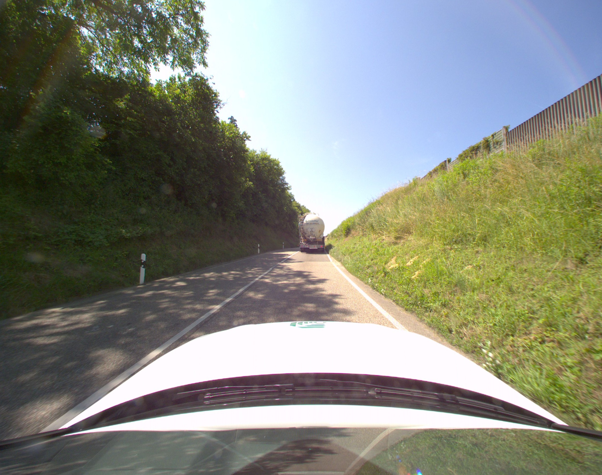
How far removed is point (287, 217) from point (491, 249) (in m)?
48.9

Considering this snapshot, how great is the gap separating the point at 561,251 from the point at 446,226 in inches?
121

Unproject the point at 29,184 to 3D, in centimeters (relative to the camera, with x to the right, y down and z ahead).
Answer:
(-906, -167, 741)

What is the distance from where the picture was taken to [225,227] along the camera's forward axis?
67.0ft

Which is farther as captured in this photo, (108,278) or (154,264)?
(154,264)

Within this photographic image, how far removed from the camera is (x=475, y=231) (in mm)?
5679

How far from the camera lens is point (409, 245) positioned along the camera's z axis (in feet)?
27.3

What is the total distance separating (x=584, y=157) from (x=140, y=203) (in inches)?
651

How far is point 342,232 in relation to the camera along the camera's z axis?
22496 mm

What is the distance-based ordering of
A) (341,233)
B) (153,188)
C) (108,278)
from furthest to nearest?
1. (341,233)
2. (153,188)
3. (108,278)

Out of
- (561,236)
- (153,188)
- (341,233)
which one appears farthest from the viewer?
(341,233)

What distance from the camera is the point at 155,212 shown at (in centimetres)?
1230

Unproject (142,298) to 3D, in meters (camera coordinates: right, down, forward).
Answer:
(-4.12, 1.57, 5.71)

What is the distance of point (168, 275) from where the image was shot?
9.28 meters

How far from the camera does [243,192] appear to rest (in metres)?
25.5

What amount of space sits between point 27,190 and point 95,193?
194 cm

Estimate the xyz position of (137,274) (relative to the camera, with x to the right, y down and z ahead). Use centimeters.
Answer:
(-617, 138, 830)

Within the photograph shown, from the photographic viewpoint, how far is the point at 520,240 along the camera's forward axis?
4591 mm

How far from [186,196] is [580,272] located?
18.1 m

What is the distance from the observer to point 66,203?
7.86 metres

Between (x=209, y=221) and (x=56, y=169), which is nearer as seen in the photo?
(x=56, y=169)

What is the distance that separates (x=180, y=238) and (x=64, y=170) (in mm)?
5802

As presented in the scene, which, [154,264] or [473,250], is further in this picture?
[154,264]
